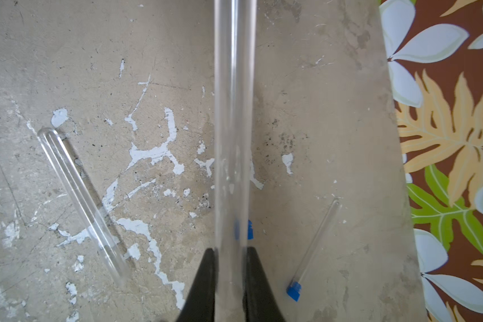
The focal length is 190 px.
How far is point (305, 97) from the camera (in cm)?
30.5
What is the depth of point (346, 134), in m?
0.346
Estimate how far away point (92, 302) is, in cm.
18.3
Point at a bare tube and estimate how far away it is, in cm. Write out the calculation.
Pixel: (61, 160)
Endpoints: (43, 128), (125, 279)
Span in the image = √((125 - 43)² + (279 - 128)²) = 172 px
True span ≈ 15.6 cm
Distance from the camera = focal length · true span / span in the image = 190 · 15.6 / 172 = 17.2 cm
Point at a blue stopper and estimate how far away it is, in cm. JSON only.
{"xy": [293, 289], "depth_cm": 27.4}
